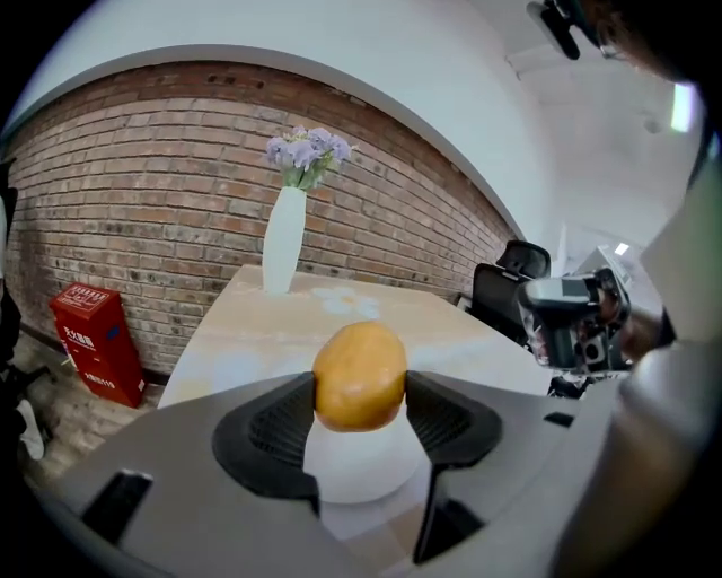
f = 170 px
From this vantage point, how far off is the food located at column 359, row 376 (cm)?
Maybe 8.5cm.
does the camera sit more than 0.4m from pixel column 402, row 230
Yes
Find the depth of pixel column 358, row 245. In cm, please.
About 73.4cm.
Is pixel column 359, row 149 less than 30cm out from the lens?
No
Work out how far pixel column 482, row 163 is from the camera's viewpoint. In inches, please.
I'd say 26.5in.
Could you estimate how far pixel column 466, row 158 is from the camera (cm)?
Depth: 62.5cm.
